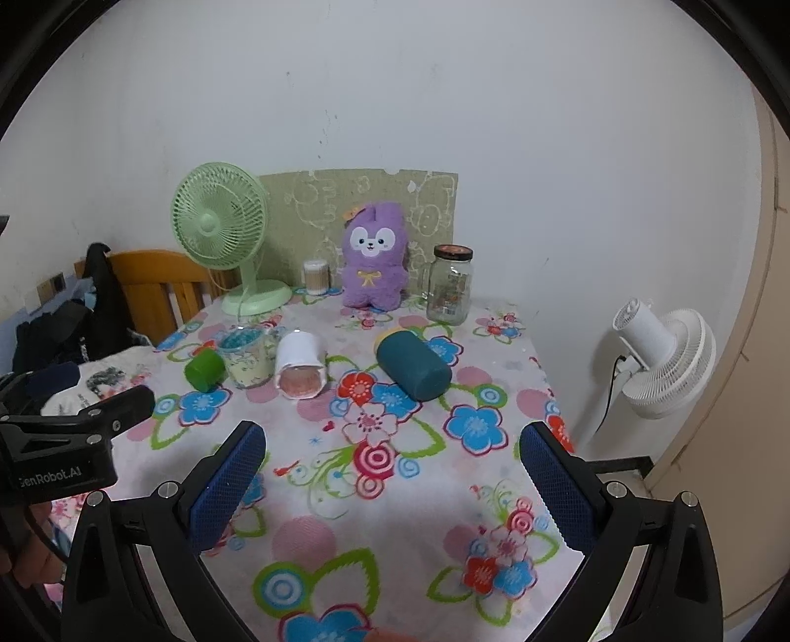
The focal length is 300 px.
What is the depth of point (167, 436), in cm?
30.1
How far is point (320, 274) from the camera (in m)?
0.673
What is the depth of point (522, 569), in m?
0.191
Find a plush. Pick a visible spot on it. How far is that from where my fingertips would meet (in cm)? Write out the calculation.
Where the fingertips would meet: at (395, 420), depth ~ 12.9 cm
Plush: at (374, 239), depth ~ 58.6 cm
Ahead = object depth - fingertip depth = 58.6 - 12.9 = 45.7 cm
Right of the fingertips ~ -3.9 cm
Down from the fingertips ~ -23.0 cm
Straight-line distance = sqrt(ahead**2 + right**2 + down**2) = sqrt(45.7**2 + (-3.9)**2 + (-23.0)**2) = 51.3 cm
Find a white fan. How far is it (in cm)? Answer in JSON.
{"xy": [654, 341], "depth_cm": 48.0}
